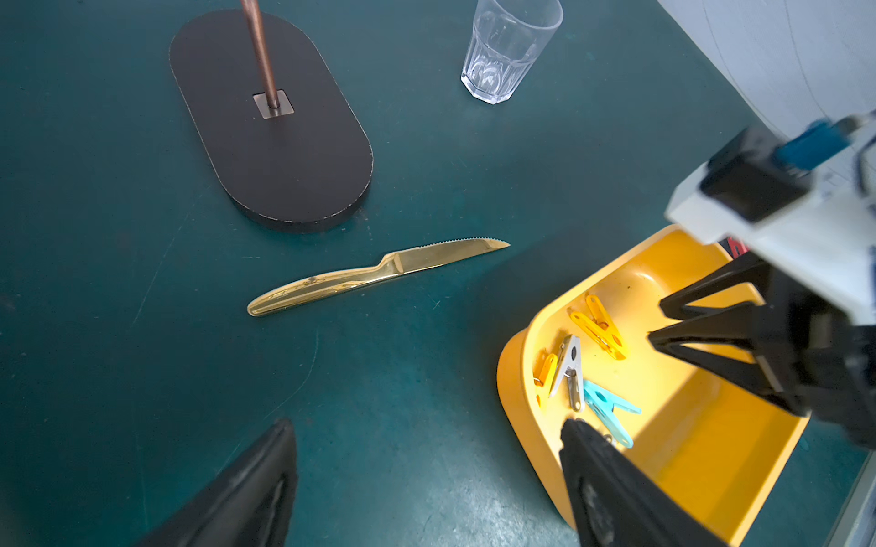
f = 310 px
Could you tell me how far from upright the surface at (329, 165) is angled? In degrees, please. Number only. 88
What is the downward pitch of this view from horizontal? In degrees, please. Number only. 64
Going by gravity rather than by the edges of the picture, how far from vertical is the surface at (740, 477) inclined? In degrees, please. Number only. 3
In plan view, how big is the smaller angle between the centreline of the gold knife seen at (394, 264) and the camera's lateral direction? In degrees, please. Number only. 21
